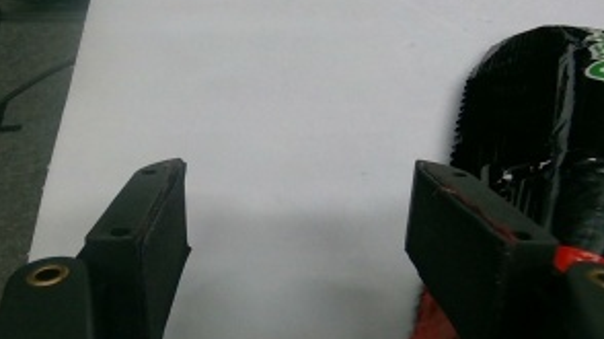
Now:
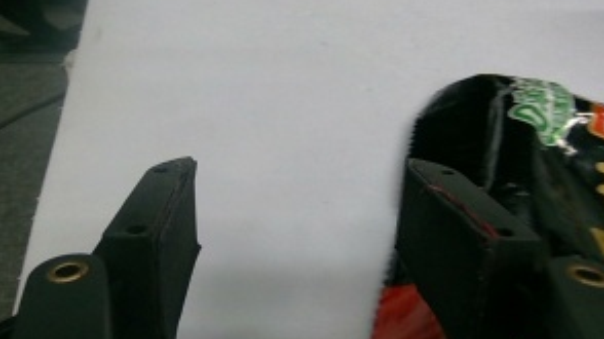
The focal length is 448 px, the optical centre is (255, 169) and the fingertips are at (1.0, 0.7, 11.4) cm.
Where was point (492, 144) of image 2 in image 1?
[562, 110]
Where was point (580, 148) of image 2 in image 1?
out of view
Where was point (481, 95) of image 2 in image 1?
[547, 51]
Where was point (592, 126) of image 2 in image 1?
out of view
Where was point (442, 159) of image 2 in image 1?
[498, 128]
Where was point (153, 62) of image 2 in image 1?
[171, 16]
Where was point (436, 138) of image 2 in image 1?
[492, 102]
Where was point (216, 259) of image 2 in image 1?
[240, 236]
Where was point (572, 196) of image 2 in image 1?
out of view
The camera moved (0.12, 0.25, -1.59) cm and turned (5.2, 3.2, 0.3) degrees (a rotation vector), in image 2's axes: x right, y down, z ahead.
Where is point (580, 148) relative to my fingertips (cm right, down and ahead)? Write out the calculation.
In image 1: out of view, so can't triangulate
Depth: about 14.1 cm
Right of the camera: about 10.4 cm
Down from the camera: about -0.6 cm
From the fingertips = (right, down, depth) - fingertips = (10.4, -0.6, 14.1) - (1.0, 0.7, 11.4) = (9.4, -1.3, 2.7) cm
Between the fingers? no
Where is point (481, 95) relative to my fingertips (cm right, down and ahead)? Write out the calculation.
In image 1: (547, 51)
Lens distortion: small
Without the rotation = (547, 51) rotated by (-5.2, -3.2, -0.3) degrees = (507, 95)
Shift in x = 507 - 481 = 26 px
Pixels from centre = 507 - 255 = 252 px
Depth = (focal length * move right - pixels from centre * move ahead) / shift = (448 * 0.12 - 252 * (-1.59)) / 26 = (53.76 - (-400.68)) / 26 = 454.44 / 26 = 17.5 cm
Right of the camera = (x - centre x) * depth / focal length = (481 - 255) * 17.5 / 448 = 8.8 cm
Down from the camera = (y - centre y) * depth / focal length = (95 - 169) * 17.5 / 448 = -2.9 cm
From the fingertips = (right, down, depth) - fingertips = (8.8, -2.9, 17.5) - (1.0, 0.7, 11.4) = (7.8, -3.6, 6.1) cm
Between the fingers? no
